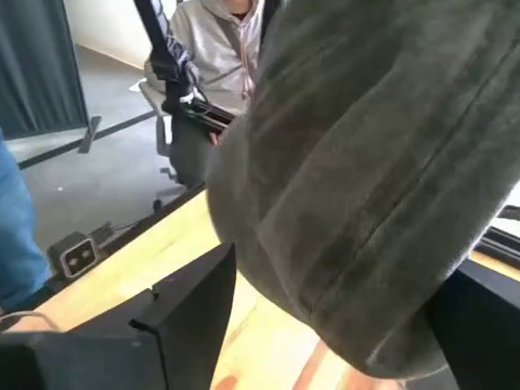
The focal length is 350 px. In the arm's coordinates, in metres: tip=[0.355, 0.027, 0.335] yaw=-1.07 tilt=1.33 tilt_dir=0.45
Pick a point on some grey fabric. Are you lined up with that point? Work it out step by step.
Grey fabric: pixel (415, 92)
Going straight down, the gripper lands at: (329, 254)
Offset right in the picture ≈ 0.009 m
Offset up in the picture ≈ 0.004 m
Picture right, in the arm's axes = (cos(yaw), sin(yaw)) = (cos(-1.07), sin(-1.07)) = (0.480, -0.877)
Picture up, in the arm's axes = (-sin(yaw), cos(yaw)) = (0.877, 0.480)
Move = offset right · picture right + offset up · picture up = 0.009 · (0.480, -0.877) + 0.004 · (0.877, 0.480) = (0.008, -0.006) m
Goal = tip + move = (0.355, 0.027) + (0.008, -0.006) = (0.363, 0.021) m
Distance to move = √(0.008² + (-0.006)²) = 0.010 m
Lined up (within 0.02 m)? 0.010 < 0.02, so yes
